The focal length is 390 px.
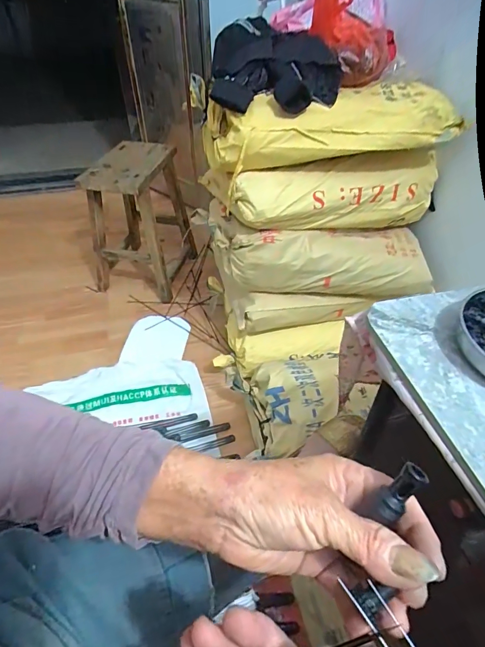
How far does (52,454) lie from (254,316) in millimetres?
965

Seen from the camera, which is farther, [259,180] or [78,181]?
[78,181]

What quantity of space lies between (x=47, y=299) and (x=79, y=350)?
1.244ft

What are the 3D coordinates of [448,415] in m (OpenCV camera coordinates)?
(0.178, 0.080, 0.335)

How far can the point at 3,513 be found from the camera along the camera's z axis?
0.826 feet

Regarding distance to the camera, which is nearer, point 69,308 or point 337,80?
point 337,80

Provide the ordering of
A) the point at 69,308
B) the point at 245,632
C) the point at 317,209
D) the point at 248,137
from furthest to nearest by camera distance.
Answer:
the point at 69,308, the point at 317,209, the point at 248,137, the point at 245,632

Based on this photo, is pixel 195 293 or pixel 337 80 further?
pixel 195 293

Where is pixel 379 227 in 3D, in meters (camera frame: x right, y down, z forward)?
(0.433, -0.305, 1.222)

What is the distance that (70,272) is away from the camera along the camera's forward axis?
5.958ft

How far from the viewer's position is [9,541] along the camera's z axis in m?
0.39

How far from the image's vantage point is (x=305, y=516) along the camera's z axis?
0.20 metres

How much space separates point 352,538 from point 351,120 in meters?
1.00

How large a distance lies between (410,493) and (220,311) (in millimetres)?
1368

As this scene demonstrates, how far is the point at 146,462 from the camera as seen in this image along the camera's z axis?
0.758 feet

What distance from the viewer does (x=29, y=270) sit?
1909mm

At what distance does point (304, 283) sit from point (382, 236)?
0.30m

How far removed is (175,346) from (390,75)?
107.8 centimetres

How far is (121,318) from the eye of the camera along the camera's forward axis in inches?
64.52

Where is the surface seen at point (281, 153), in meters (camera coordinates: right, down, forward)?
(0.097, -0.429, 0.975)

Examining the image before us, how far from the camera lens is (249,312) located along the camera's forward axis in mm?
1169

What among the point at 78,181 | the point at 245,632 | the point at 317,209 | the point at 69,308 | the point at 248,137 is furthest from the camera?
the point at 69,308

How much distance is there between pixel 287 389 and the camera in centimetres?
103.1
